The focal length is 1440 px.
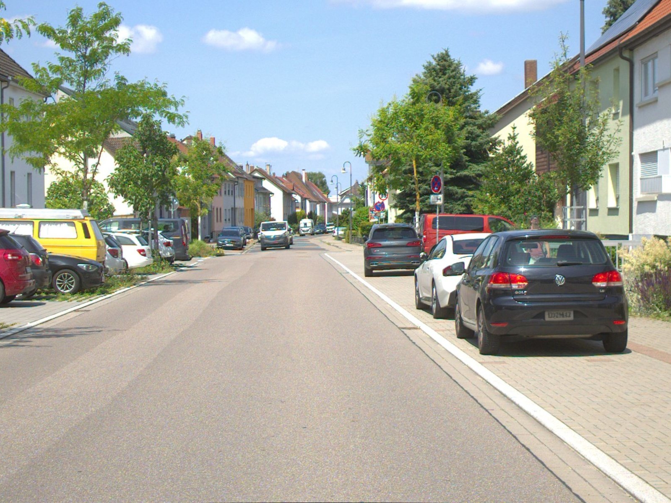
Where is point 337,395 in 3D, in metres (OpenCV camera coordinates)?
(0.02, 1.31, 13.12)

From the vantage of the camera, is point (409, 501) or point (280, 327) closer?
point (409, 501)

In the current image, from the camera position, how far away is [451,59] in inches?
3125

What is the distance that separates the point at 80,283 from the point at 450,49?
1932 inches

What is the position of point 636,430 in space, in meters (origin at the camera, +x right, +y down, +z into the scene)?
(2.25, 1.33, 10.80)

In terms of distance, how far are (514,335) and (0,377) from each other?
19.6ft

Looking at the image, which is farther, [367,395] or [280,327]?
[280,327]

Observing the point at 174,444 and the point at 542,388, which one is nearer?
the point at 174,444

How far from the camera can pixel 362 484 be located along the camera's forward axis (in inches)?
338

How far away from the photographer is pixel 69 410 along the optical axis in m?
12.1

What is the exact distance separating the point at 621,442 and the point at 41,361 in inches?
329

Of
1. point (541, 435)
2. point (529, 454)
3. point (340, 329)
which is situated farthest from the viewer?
point (340, 329)

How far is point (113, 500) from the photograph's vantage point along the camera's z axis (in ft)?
26.3

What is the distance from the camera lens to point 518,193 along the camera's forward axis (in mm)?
60654

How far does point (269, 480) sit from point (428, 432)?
2.34 m

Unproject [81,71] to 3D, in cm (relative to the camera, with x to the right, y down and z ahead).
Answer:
(-695, -489, 3919)

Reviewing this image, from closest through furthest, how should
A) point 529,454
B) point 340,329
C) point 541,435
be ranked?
point 529,454
point 541,435
point 340,329

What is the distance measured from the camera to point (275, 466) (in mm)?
9212

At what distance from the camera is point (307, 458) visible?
9489 mm

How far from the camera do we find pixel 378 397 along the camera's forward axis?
13.0 meters

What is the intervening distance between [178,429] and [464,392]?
136 inches

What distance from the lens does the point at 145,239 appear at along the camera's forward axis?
1910 inches

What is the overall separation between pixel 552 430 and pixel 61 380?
5.69m
